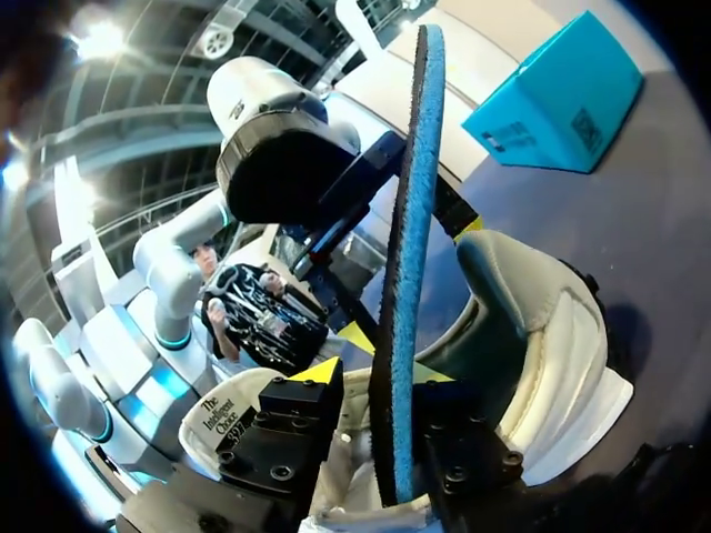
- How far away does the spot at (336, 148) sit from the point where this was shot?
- 12.2 centimetres
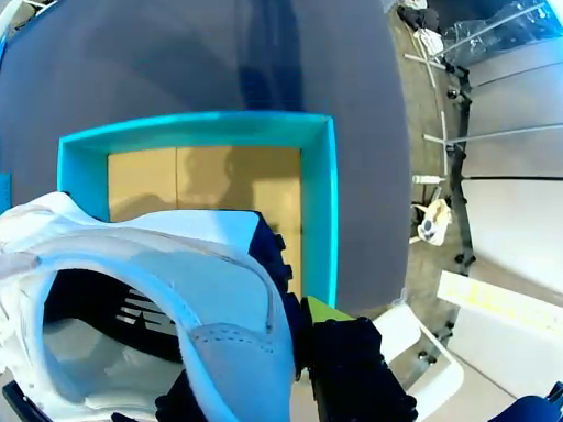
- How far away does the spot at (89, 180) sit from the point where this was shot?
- 27.9 centimetres
